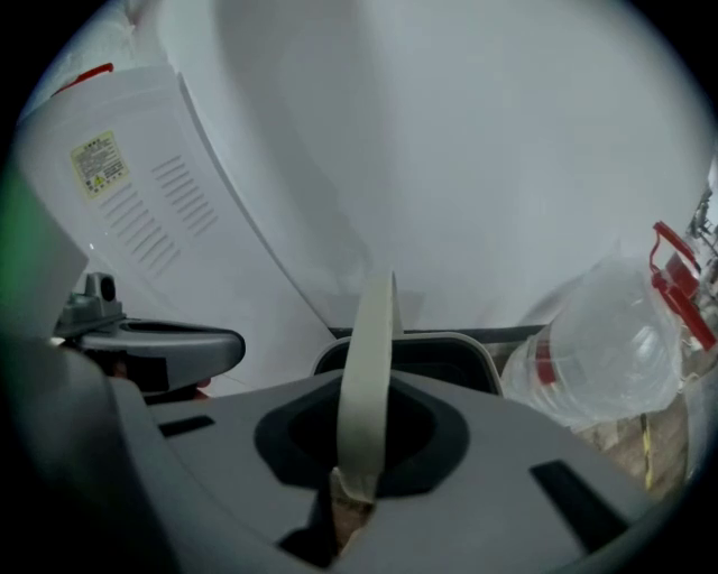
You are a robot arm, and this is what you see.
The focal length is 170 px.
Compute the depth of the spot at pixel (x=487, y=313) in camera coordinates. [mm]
It's 382 mm away.
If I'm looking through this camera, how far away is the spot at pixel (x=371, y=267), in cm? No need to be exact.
The camera is 33 cm from the spot at pixel (x=371, y=267).
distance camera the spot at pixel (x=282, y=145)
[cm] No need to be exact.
18 cm or so.
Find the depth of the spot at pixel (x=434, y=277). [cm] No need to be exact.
Looks like 32 cm.
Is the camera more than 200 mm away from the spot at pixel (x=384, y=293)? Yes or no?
no
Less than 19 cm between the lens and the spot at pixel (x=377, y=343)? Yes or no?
yes
